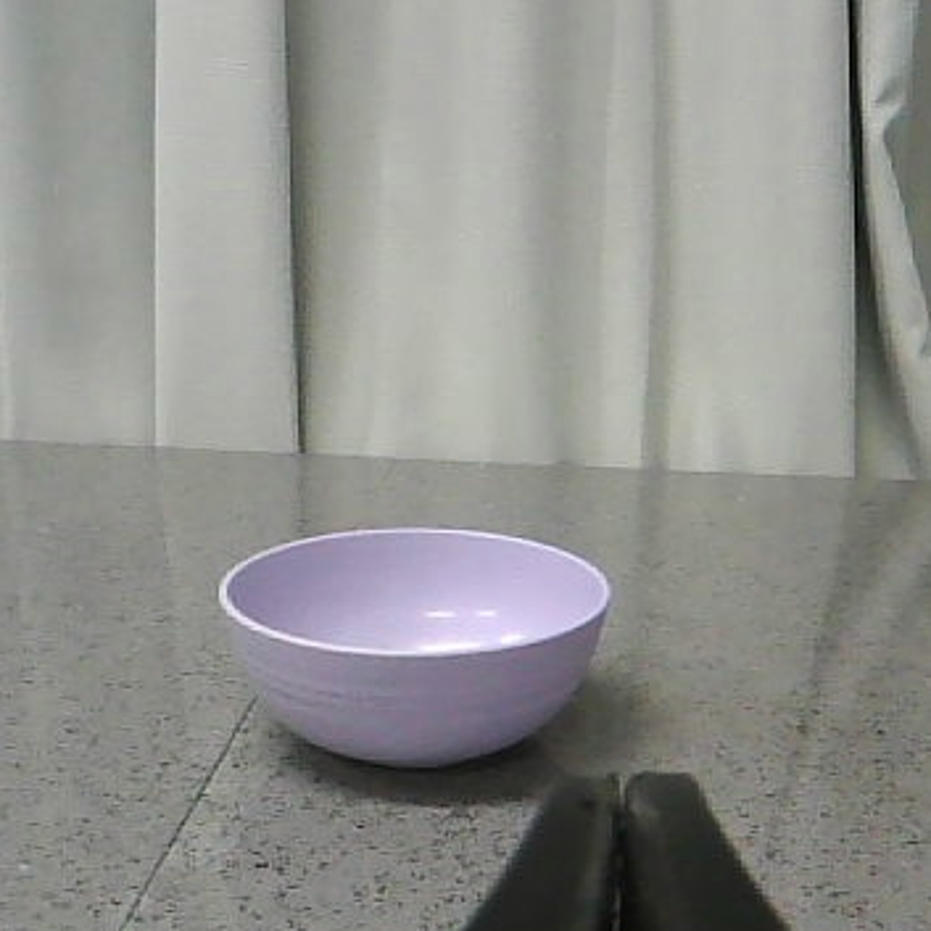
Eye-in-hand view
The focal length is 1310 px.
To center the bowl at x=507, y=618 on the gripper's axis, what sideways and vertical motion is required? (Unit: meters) 0.041 m to the left / 0.139 m down
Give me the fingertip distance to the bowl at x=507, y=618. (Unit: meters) About 0.391 m
